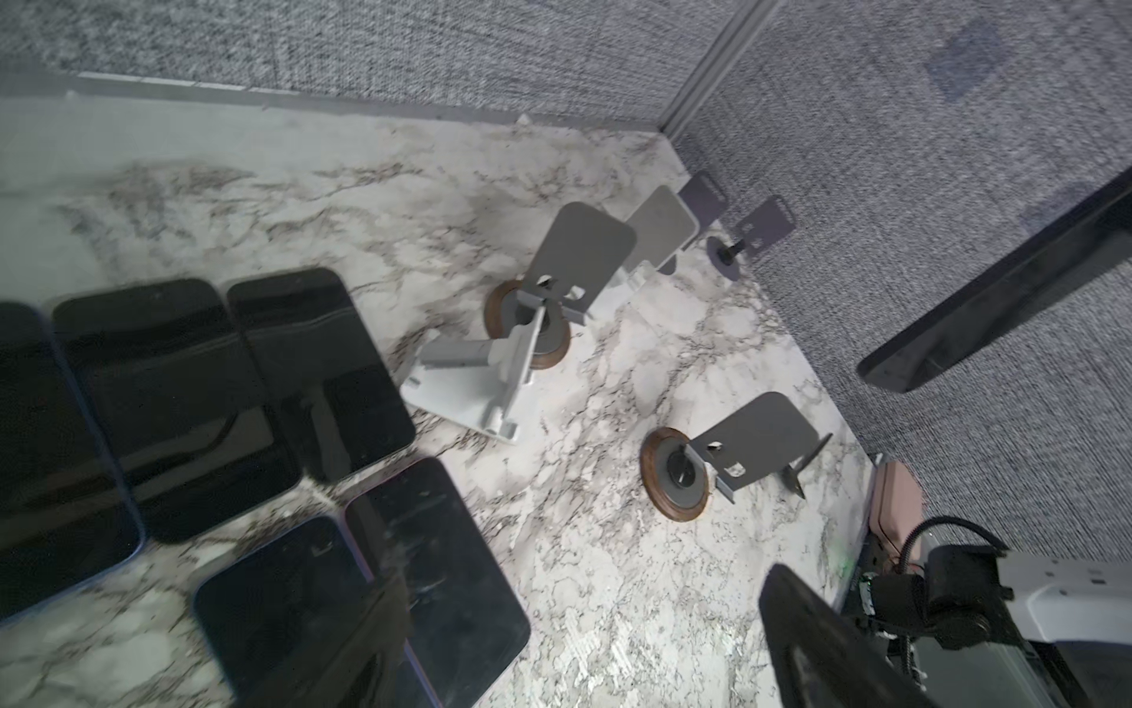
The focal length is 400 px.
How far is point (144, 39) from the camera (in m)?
0.306
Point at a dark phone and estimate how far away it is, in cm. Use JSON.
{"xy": [155, 350], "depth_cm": 23.5}
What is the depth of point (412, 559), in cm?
26.3
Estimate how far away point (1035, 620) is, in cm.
37.8
